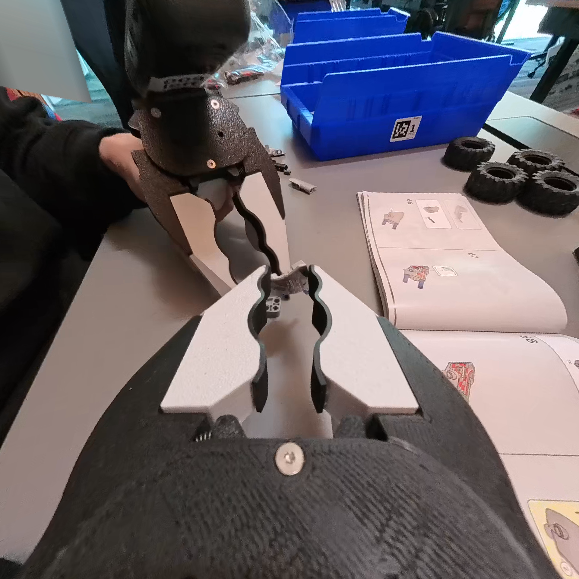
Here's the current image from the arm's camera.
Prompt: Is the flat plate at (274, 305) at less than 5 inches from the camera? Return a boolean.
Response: false

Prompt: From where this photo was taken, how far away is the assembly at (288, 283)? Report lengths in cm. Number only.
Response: 14.4

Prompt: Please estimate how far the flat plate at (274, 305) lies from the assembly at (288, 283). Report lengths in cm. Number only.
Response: 5.9

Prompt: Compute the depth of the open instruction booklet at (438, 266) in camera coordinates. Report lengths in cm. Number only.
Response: 21.9

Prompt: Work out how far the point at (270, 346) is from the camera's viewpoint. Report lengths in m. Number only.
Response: 0.187

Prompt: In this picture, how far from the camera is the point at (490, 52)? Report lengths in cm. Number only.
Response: 35.4

